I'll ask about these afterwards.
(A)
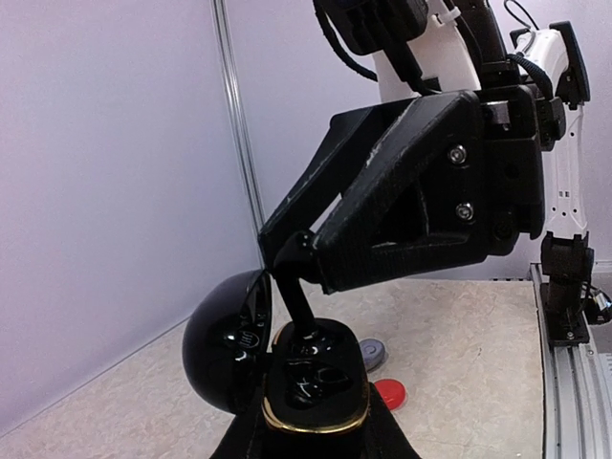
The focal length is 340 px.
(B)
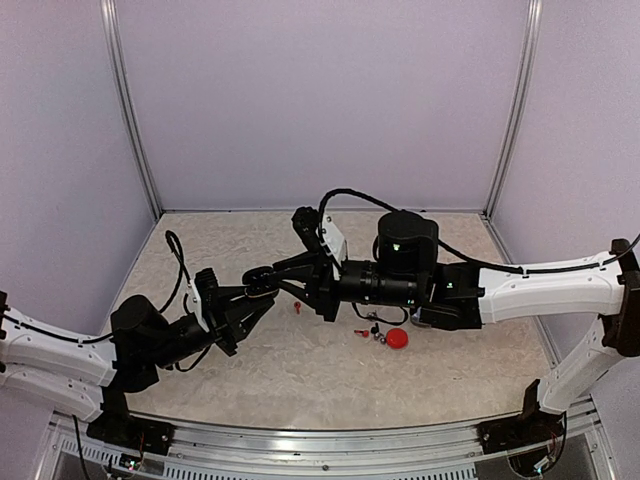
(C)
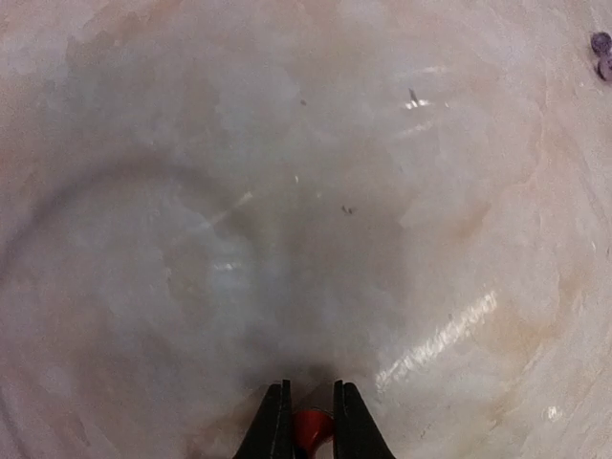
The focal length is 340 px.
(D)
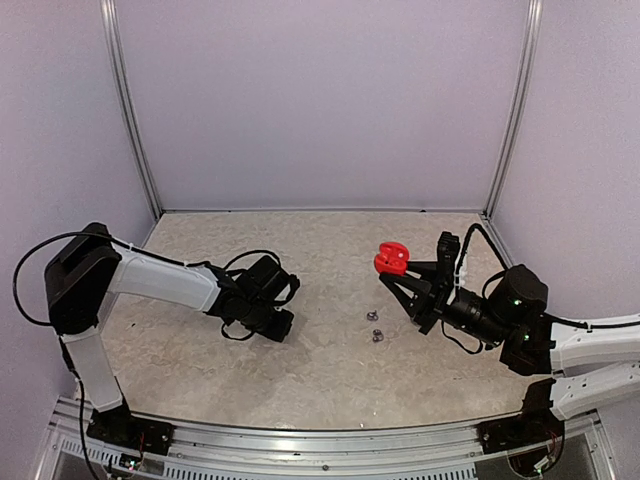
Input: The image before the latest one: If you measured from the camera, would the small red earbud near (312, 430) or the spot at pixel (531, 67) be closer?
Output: the small red earbud near (312, 430)
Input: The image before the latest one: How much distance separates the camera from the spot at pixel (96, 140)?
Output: about 3.7in
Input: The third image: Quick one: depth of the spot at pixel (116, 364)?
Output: about 3.6in
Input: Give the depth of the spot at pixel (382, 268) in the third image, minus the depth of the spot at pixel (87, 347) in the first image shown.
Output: -17.7in
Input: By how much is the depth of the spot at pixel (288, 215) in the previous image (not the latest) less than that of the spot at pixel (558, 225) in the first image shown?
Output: 12.0in
